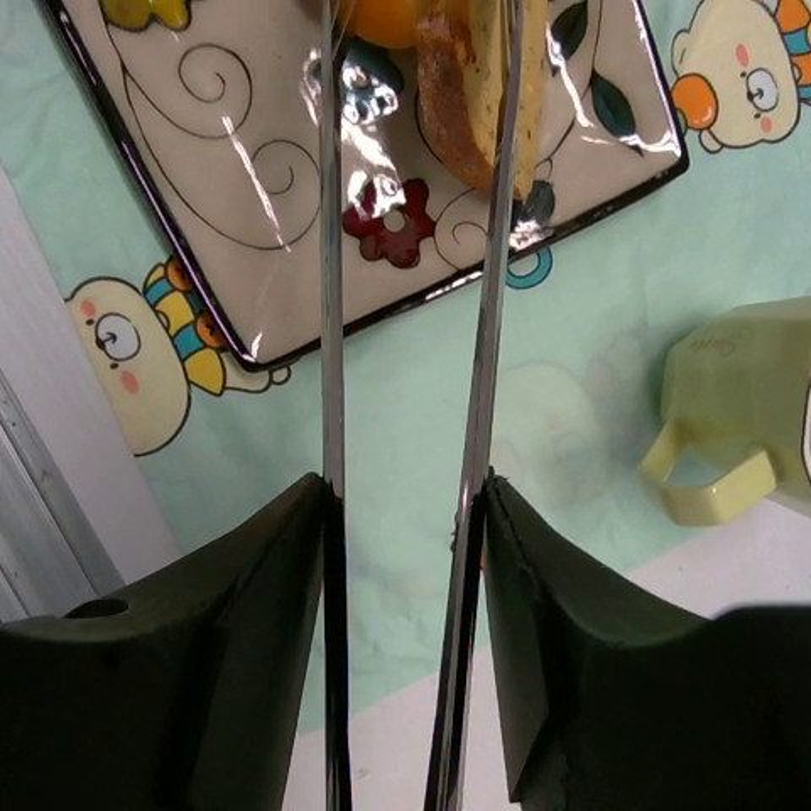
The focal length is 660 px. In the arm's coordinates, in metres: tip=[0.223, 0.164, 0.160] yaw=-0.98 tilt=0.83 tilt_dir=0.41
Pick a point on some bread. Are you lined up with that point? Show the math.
Bread: pixel (460, 32)
Spot straight below the gripper: (354, 427)
Gap right in the picture ≈ 0.028 m
Gap up in the picture ≈ 0.135 m
Picture right, in the arm's axes = (cos(yaw), sin(yaw)) = (cos(-0.98), sin(-0.98)) = (0.557, -0.830)
Picture up, in the arm's axes = (-sin(yaw), cos(yaw)) = (0.830, 0.557)
Move = gap right × picture right + gap up × picture up = 0.028 × (0.557, -0.830) + 0.135 × (0.830, 0.557) = (0.128, 0.052) m
Target = tip + move = (0.223, 0.164) + (0.128, 0.052) = (0.351, 0.216) m
Distance to move = √(0.128² + 0.052²) = 0.138 m
Lined up (within 0.02 m)? 0.138 ≥ 0.02, so no
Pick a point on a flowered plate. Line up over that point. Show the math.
Flowered plate: pixel (205, 85)
Spot straight below the gripper: (354, 427)
Gap right in the picture ≈ -0.059 m
Gap up in the picture ≈ 0.135 m
Picture right, in the arm's axes = (cos(yaw), sin(yaw)) = (cos(-0.98), sin(-0.98)) = (0.557, -0.830)
Picture up, in the arm's axes = (-sin(yaw), cos(yaw)) = (0.830, 0.557)
Move = gap right × picture right + gap up × picture up = -0.059 × (0.557, -0.830) + 0.135 × (0.830, 0.557) = (0.079, 0.124) m
Target = tip + move = (0.223, 0.164) + (0.079, 0.124) = (0.302, 0.288) m
Distance to move = √(0.079² + 0.124²) = 0.147 m
Lined up already (within 0.02 m)? 0.147 ≥ 0.02, so no
